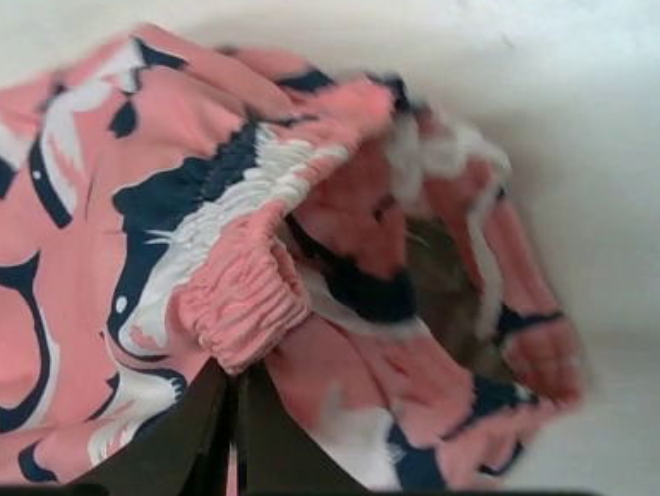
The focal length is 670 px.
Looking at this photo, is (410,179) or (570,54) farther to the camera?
(570,54)

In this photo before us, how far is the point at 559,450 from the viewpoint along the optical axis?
0.956ft

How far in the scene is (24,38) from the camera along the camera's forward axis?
38.2cm

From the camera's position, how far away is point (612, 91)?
249 millimetres

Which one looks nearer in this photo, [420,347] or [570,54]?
[420,347]

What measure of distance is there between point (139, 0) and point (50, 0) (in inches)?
2.62

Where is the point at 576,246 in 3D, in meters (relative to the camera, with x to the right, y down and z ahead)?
(0.094, 0.000, 0.267)

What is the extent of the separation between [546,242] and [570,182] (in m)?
0.025

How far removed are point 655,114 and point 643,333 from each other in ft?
0.267

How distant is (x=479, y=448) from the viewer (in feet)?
0.714

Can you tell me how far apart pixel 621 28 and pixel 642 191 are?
0.187 feet

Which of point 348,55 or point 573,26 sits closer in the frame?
point 573,26

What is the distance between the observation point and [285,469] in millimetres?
81

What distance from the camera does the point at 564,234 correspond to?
0.880ft

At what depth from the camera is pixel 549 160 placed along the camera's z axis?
265mm

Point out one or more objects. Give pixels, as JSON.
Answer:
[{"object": "gathered elastic waist", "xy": [232, 296]}]

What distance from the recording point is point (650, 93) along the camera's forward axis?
9.60 inches

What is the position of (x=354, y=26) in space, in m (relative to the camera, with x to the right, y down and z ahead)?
(0.009, -0.092, 0.287)
